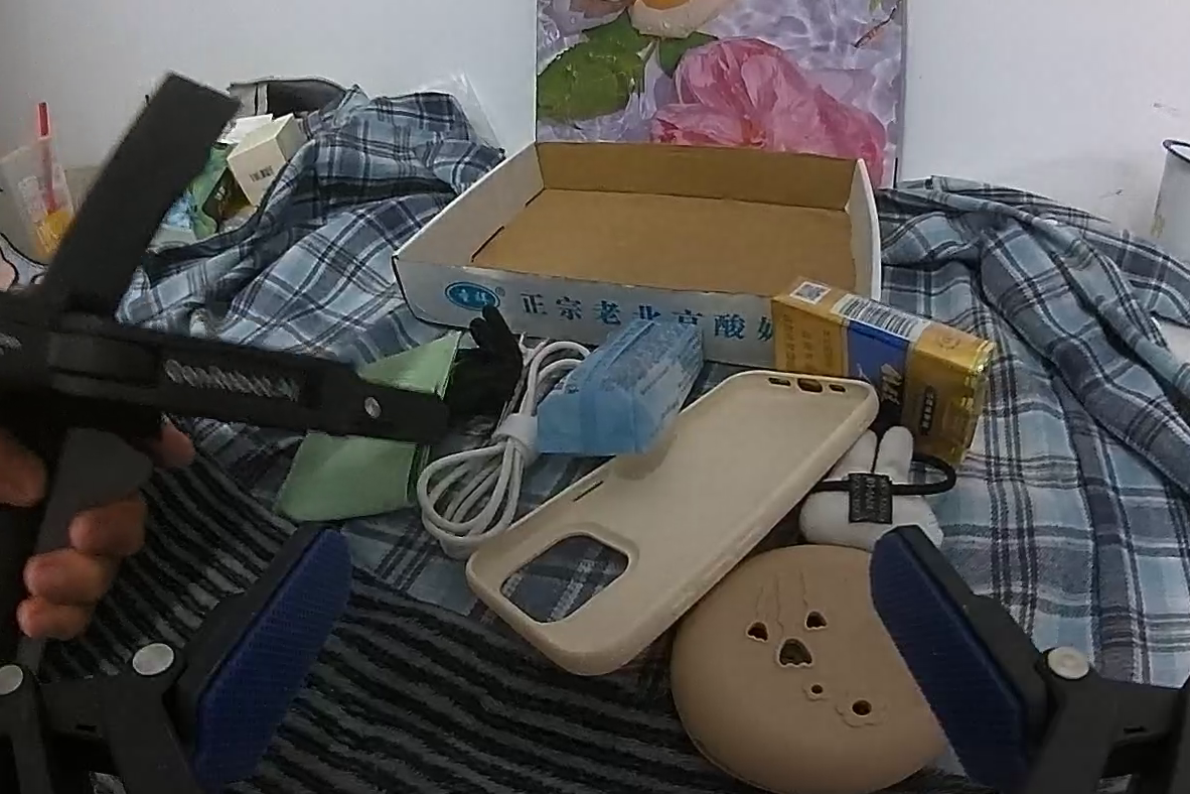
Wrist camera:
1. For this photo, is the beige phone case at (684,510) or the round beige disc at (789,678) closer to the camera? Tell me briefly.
The nearer one is the round beige disc.
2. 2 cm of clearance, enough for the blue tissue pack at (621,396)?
no
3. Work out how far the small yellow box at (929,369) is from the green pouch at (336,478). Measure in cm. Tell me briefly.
I'd say 21.9 cm.
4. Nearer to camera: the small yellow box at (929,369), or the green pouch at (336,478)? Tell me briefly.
Closer: the small yellow box
